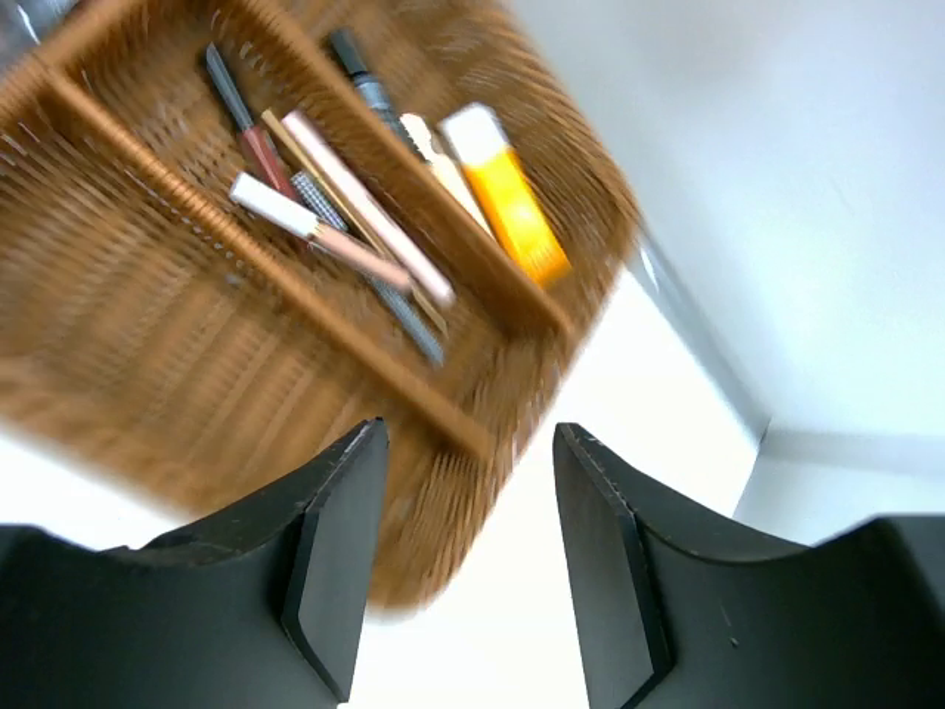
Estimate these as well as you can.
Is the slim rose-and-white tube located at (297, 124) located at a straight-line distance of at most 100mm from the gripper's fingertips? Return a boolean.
False
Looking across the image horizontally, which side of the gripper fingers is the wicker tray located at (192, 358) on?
Left
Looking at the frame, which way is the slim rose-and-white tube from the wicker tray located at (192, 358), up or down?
Up
